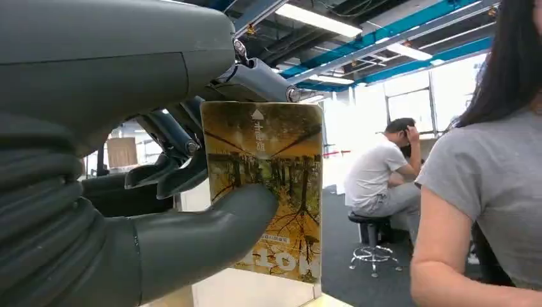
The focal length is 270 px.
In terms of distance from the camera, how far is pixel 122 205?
25.14 inches
